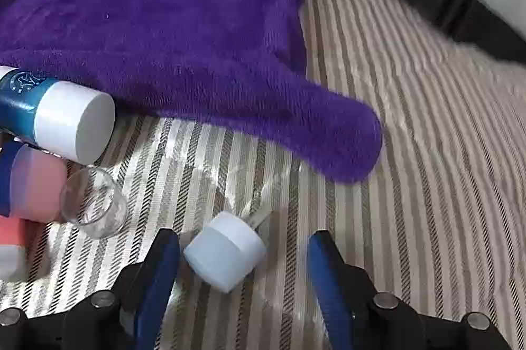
Pushing the purple towel near (182, 24) to the small white cap near (225, 249) moves it, in depth from the camera, closer
Along the image's vertical axis, the small white cap near (225, 249) is displaced from the purple towel near (182, 24) in this direction: down.
The direction the purple towel near (182, 24) must move sideways to be horizontally centred in the image is right.
